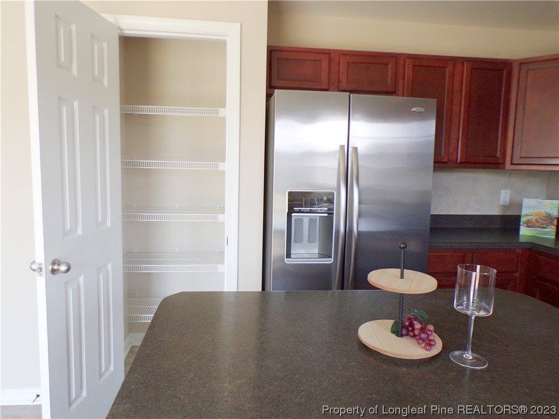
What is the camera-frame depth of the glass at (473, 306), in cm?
84.9
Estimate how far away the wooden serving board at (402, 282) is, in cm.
93.3
